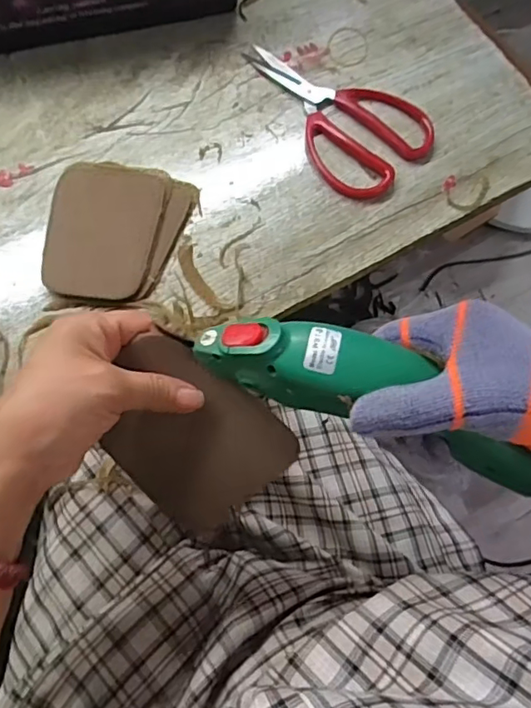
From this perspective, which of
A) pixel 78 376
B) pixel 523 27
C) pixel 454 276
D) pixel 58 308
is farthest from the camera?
pixel 523 27

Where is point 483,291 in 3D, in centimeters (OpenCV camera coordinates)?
(41.1, -11.9, 105.8)

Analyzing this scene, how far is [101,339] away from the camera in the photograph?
0.291m

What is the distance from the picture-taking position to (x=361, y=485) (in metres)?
0.444

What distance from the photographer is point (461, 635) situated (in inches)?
9.73

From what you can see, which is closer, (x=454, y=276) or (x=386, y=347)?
(x=386, y=347)

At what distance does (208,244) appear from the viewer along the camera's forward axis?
0.459 meters

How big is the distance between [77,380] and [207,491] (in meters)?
0.103

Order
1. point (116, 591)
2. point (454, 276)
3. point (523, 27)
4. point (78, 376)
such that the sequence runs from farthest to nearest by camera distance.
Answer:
point (523, 27) > point (454, 276) > point (116, 591) > point (78, 376)

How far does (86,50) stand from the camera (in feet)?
1.712

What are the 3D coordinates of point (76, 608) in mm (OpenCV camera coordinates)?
(-125, 169, 371)

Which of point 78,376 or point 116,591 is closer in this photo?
point 78,376

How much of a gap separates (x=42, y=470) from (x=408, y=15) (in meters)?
0.544

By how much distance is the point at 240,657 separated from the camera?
0.352m

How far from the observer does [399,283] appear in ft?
3.473

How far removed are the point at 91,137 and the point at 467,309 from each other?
36.8 cm

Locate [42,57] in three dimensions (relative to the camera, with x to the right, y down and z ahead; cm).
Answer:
(-20.6, -27.4, 51.6)

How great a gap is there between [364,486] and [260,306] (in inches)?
6.48

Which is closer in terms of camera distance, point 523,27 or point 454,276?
point 454,276

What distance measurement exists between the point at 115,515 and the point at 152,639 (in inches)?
3.32

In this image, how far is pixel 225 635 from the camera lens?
34.3cm

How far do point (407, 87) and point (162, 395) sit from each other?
1.319 feet

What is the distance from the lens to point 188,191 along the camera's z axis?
1.550 ft
